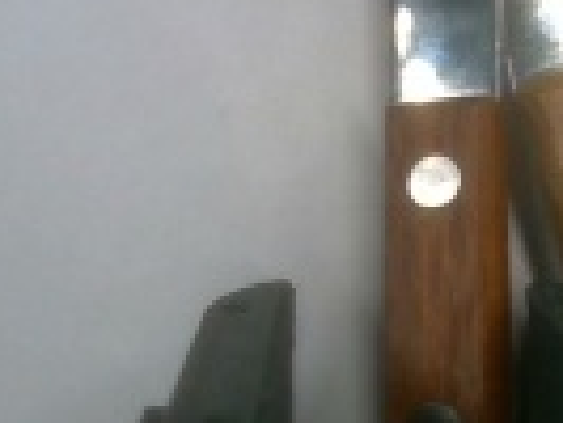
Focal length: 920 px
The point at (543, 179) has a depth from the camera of 4 inches.
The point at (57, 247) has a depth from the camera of 5 inches.
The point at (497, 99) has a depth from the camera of 4 inches.
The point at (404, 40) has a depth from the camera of 4 inches.
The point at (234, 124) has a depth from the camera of 5 inches.
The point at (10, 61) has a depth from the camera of 5 inches.
